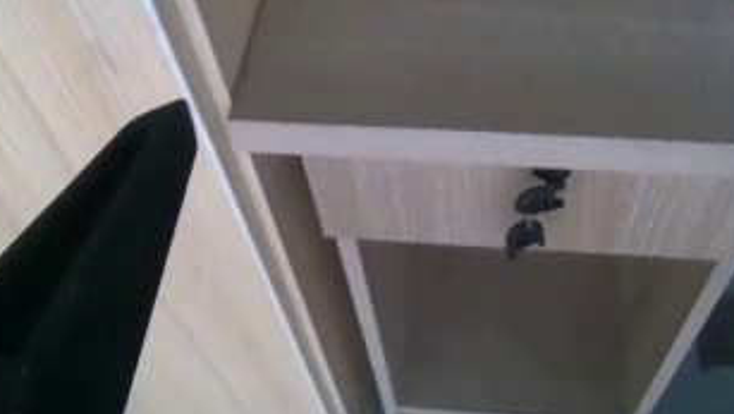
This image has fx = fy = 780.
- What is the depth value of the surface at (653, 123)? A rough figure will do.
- 40 cm from the camera.
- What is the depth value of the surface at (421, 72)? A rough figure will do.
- 43 cm from the camera.
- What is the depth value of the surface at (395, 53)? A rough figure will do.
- 44 cm from the camera.
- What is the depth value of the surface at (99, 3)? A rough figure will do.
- 35 cm from the camera.
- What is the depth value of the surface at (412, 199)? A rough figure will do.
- 49 cm from the camera.
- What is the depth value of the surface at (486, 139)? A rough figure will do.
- 41 cm from the camera.
